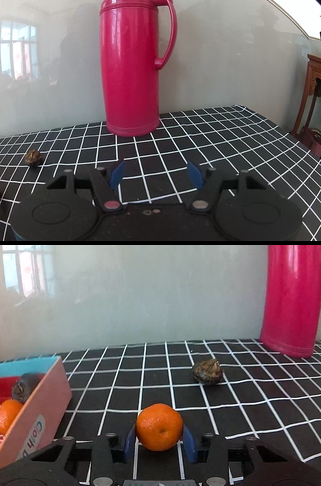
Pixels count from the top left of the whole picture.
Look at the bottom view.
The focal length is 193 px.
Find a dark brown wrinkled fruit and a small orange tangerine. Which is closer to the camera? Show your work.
Dark brown wrinkled fruit: at (208, 372), depth ≈ 24.2 cm
Small orange tangerine: at (159, 427), depth ≈ 14.1 cm
Compare the depths: 14.1 < 24.2
Closer to the camera: small orange tangerine
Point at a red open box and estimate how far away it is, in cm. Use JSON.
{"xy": [39, 408], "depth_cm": 15.3}
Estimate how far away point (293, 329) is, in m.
0.303
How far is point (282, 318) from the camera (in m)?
0.312
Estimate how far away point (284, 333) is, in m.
0.318
